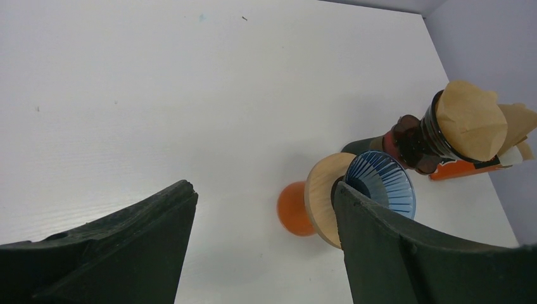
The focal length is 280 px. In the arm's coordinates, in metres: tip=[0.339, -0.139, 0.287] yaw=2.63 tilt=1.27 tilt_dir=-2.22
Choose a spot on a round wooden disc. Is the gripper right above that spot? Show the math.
Round wooden disc: at (328, 170)
Spot straight below the gripper: (195, 229)
Error right in the picture: about 0.134 m
Error up in the picture: about 0.062 m
Picture right, in the arm's axes = (cos(yaw), sin(yaw)) = (cos(2.63), sin(2.63)) = (-0.872, 0.490)
Picture up, in the arm's axes = (-sin(yaw), cos(yaw)) = (-0.490, -0.872)
Move = error right * picture right + error up * picture up = 0.134 * (-0.872, 0.490) + 0.062 * (-0.490, -0.872) = (-0.147, 0.012) m
Goal = tip + move = (0.339, -0.139) + (-0.147, 0.012) = (0.192, -0.127) m
Distance to move = sqrt((-0.147)^2 + 0.012^2) = 0.147 m
Lined up (within 0.02 m)? 0.147 >= 0.02, so no
